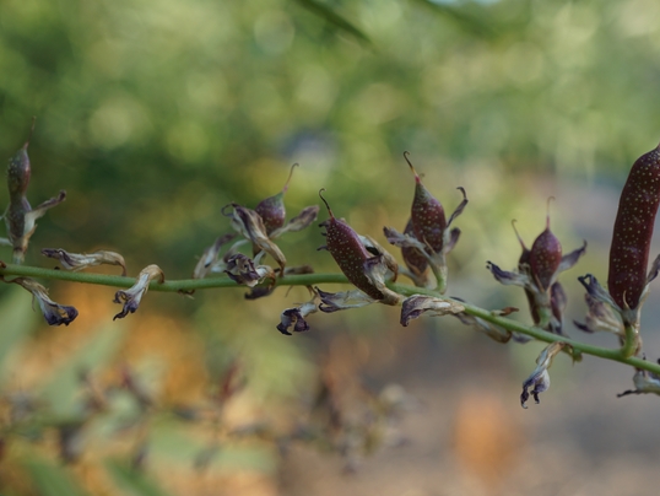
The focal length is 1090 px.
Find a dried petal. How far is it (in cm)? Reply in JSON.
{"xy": [86, 259], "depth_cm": 11.6}
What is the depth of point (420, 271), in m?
0.127
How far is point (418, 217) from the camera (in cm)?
12.3
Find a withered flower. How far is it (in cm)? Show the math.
Location: (541, 276)
Edges: (546, 219), (547, 329)
Size in the image = sqrt((547 - 546)^2 + (329 - 219)^2) = 110 px
Actual size ≈ 1.3 cm
Distance = focal length * actual size / size in the image = 1090 * 1.3 / 110 = 12.9 cm
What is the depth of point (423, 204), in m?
0.123
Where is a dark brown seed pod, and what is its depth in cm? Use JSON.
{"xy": [636, 225], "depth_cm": 11.7}
